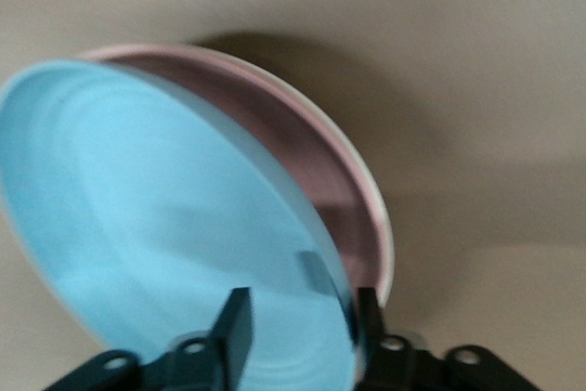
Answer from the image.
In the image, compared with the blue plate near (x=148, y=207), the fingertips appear lower.
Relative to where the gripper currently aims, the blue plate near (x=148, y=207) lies 7 cm left and 3 cm up.
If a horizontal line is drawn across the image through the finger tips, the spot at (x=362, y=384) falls below it.
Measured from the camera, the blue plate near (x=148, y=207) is 19 cm away.
